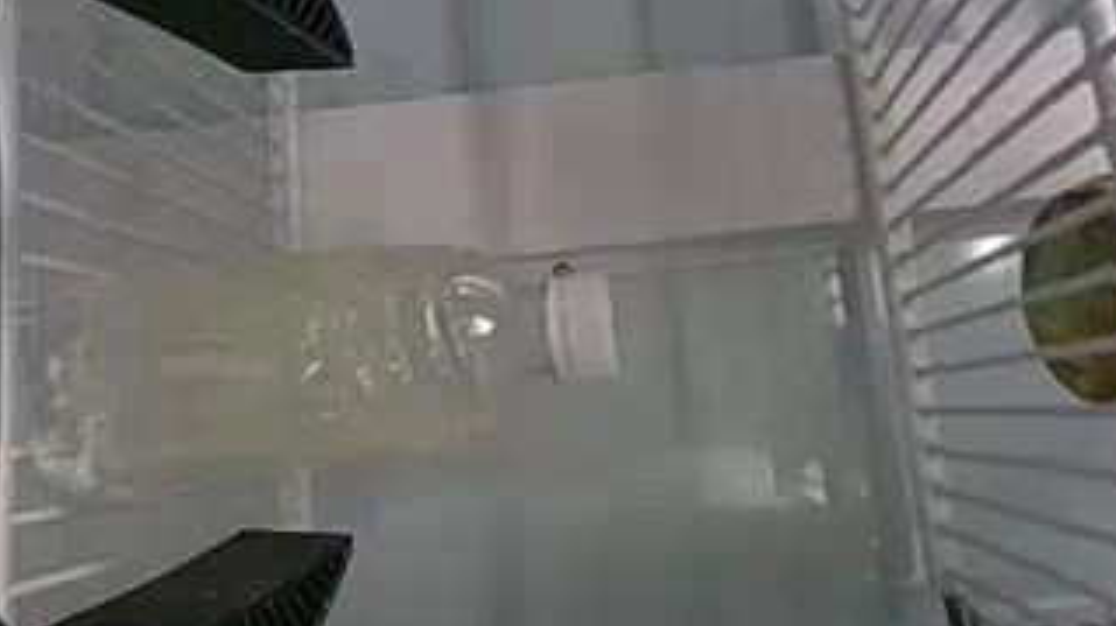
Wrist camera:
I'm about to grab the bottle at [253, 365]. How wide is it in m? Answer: 0.057 metres
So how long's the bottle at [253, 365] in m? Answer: 0.148 metres
